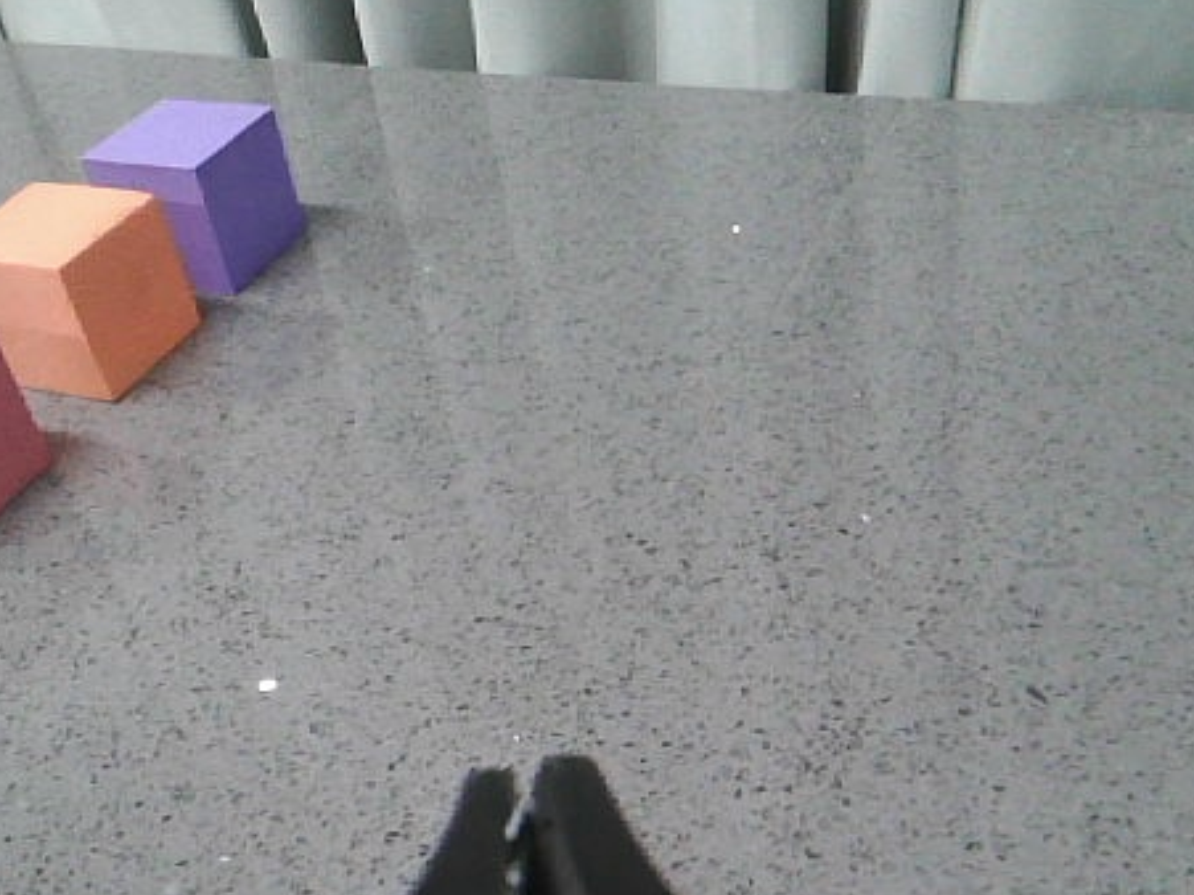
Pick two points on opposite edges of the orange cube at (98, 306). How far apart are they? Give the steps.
True span ≈ 8.8 cm
Opposite edges: (14, 194), (148, 372)
Apparent span = √((148 − 14)² + (372 − 194)²) = 223 px
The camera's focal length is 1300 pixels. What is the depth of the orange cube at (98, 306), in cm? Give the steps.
Depth = focal length × true span / apparent span = 1300 × 8.8 / 223 = 51.3 cm
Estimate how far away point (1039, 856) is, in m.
0.306
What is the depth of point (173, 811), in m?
0.351
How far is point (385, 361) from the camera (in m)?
0.509
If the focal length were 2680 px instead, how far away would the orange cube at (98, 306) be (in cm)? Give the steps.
Depth = focal length × true span / apparent span = 2680 × 8.8 / 223 = 105.8 cm
